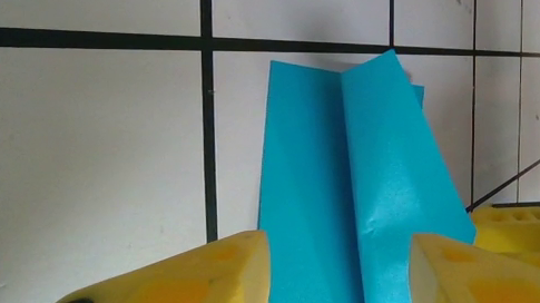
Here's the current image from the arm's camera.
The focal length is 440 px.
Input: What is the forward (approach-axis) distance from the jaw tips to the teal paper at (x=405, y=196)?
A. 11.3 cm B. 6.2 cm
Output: B. 6.2 cm
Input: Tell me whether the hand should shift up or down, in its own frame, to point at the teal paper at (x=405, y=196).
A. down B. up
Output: A. down
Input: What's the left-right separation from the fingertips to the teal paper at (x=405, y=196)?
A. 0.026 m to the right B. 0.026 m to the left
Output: A. 0.026 m to the right
